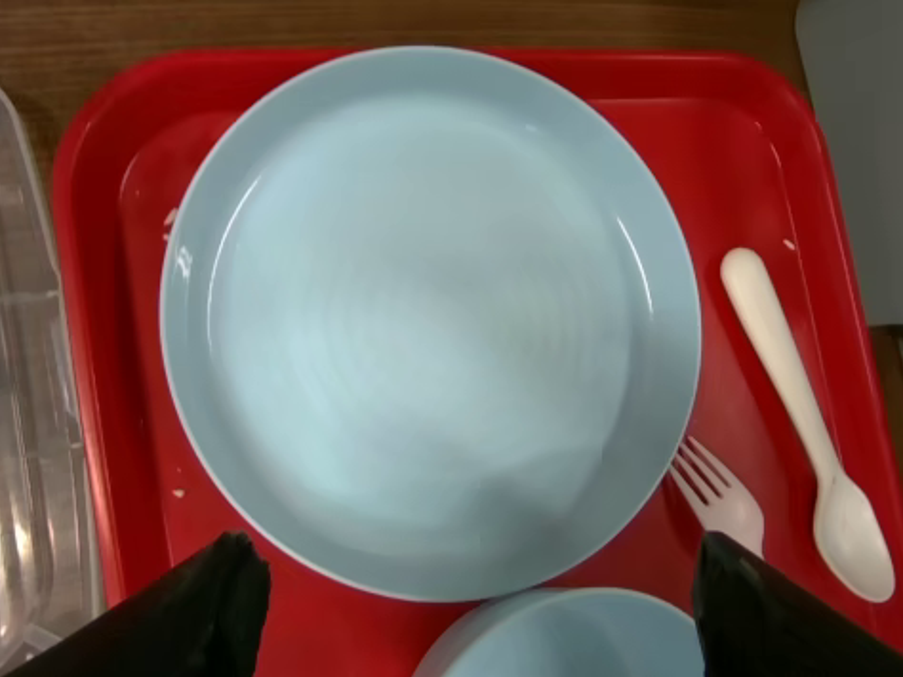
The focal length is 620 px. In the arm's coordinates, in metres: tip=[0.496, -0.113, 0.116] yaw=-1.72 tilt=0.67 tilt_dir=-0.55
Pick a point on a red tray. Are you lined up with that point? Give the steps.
Red tray: at (711, 115)
Spot straight below the gripper: (374, 495)
Gap right in the image ~ 0.140 m
Gap up in the image ~ 0.161 m
Image right, in the arm's axes = (cos(yaw), sin(yaw)) = (cos(-1.72), sin(-1.72)) = (-0.149, -0.989)
Image up, in the arm's axes = (-sin(yaw), cos(yaw)) = (0.989, -0.149)
Move = gap right * image right + gap up * image up = 0.140 * (-0.149, -0.989) + 0.161 * (0.989, -0.149) = (0.138, -0.162) m
New position = tip + move = (0.496, -0.113) + (0.138, -0.162) = (0.634, -0.275) m
Length of the move = sqrt(0.138**2 + (-0.162)**2) = 0.213 m
Lined up (within 0.02 m)? 0.213 >= 0.02, so no
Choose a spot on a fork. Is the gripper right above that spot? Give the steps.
Fork: at (722, 504)
Spot straight below the gripper: (374, 495)
Gap right in the image ~ 0.134 m
Gap up in the image ~ -0.005 m
Image right, in the arm's axes = (cos(yaw), sin(yaw)) = (cos(-1.72), sin(-1.72)) = (-0.149, -0.989)
Image up, in the arm's axes = (-sin(yaw), cos(yaw)) = (0.989, -0.149)
Move = gap right * image right + gap up * image up = 0.134 * (-0.149, -0.989) + (-0.005) * (0.989, -0.149) = (-0.025, -0.132) m
New position = tip + move = (0.496, -0.113) + (-0.025, -0.132) = (0.471, -0.245) m
Length of the move = sqrt((-0.025)**2 + (-0.132)**2) = 0.134 m
Lined up (within 0.02 m)? 0.134 >= 0.02, so no
